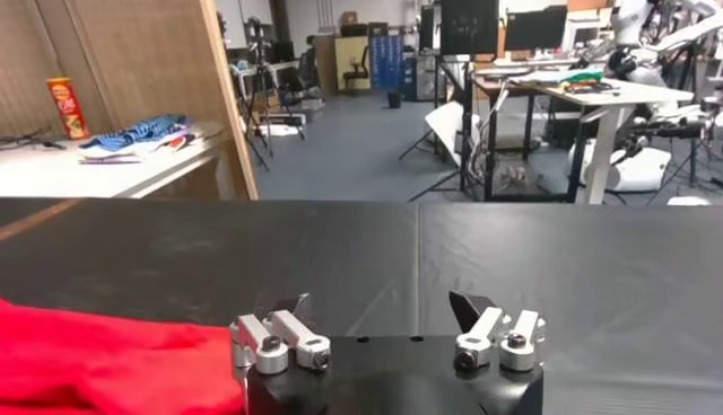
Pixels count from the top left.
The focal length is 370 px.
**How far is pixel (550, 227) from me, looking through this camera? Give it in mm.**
498

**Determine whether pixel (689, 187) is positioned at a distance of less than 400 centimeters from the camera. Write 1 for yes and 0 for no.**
1

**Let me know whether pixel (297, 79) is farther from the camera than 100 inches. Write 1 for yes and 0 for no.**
1

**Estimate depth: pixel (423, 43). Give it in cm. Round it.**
283

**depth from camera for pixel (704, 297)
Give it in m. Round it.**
0.36

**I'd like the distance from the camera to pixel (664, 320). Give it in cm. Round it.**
34

